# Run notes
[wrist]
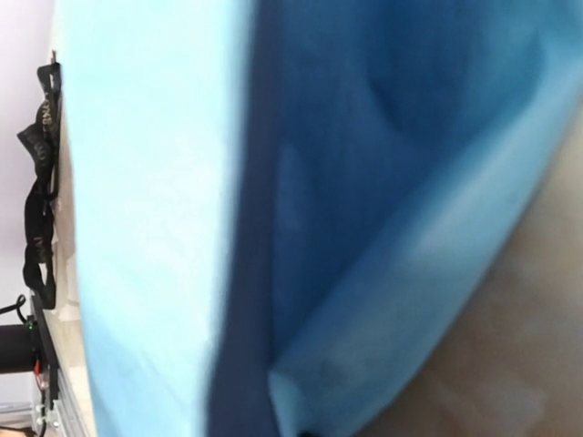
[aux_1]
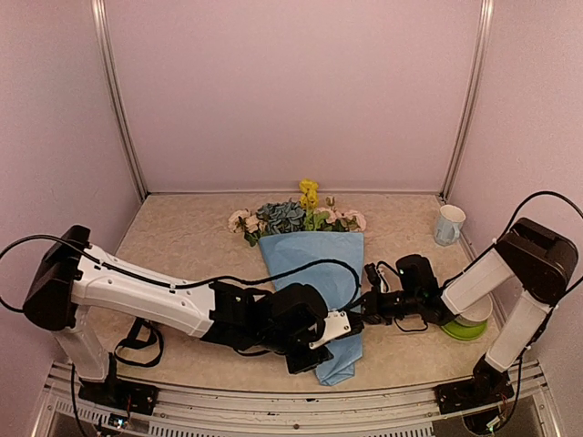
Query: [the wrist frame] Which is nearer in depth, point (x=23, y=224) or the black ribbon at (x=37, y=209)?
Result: the black ribbon at (x=37, y=209)
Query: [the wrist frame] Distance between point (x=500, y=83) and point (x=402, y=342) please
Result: 2.0 in
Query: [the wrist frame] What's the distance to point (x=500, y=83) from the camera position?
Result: 2.9 in
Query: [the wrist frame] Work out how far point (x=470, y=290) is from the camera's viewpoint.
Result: 3.1 in
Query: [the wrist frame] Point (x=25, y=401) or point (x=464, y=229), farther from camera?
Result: point (x=25, y=401)
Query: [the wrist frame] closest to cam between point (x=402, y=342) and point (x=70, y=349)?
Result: point (x=402, y=342)
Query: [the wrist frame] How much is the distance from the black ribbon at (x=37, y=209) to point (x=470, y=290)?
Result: 19.1 in
